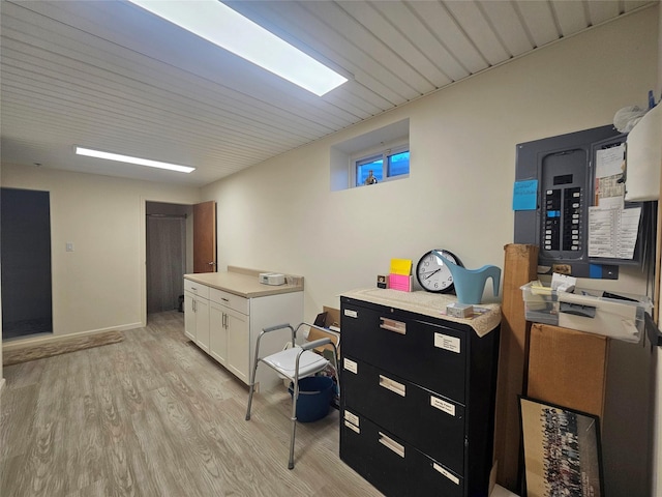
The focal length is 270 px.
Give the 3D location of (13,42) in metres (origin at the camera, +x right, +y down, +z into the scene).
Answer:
(-1.54, -1.00, 1.31)

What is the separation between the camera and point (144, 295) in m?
4.42

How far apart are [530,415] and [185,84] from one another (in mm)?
2597

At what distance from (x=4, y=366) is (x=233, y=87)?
3.98 meters

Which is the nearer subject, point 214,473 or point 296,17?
point 296,17

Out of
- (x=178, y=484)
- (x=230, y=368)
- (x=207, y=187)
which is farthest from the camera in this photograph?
(x=207, y=187)

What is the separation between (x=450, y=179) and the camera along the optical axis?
1760mm

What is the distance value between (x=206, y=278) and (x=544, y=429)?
11.5ft

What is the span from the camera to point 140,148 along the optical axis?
287cm

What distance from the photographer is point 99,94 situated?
5.91ft

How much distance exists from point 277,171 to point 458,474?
303 centimetres

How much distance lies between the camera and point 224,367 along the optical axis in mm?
2830

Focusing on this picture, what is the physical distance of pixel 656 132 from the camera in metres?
0.86

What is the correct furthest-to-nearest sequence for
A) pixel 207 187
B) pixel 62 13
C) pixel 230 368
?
1. pixel 207 187
2. pixel 230 368
3. pixel 62 13

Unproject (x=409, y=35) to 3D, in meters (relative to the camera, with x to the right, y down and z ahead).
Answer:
(0.38, -1.03, 1.31)

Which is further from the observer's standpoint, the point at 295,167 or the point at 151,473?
the point at 295,167

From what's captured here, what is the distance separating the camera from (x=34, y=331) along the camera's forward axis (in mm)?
3826

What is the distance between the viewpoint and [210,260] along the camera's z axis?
4.51m

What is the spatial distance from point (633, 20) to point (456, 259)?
1.31m

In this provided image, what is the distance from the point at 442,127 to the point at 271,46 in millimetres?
1148

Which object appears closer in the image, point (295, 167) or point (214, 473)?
point (214, 473)

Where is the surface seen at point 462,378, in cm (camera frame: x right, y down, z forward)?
(58, 57, 119)

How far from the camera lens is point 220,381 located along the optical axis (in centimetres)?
268
